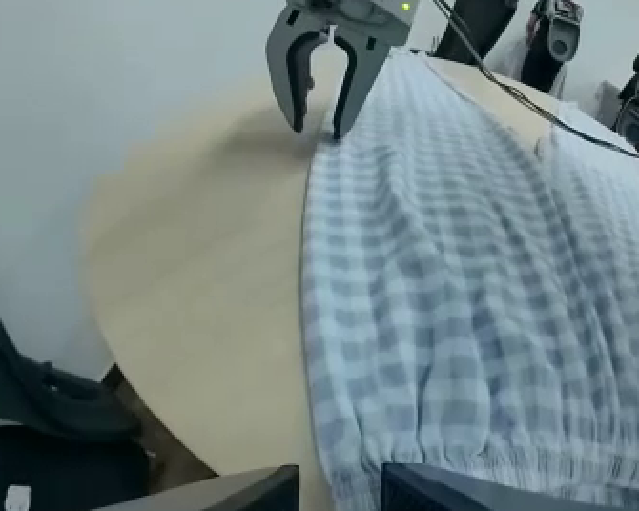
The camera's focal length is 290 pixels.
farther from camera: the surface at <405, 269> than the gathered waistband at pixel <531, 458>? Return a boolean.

true

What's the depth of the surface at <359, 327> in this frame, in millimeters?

about 153 millimeters

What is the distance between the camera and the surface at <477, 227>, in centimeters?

about 21 centimeters

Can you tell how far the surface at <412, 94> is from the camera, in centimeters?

about 45 centimeters

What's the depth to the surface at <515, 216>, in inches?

about 9 inches

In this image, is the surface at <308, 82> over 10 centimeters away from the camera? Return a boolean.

true

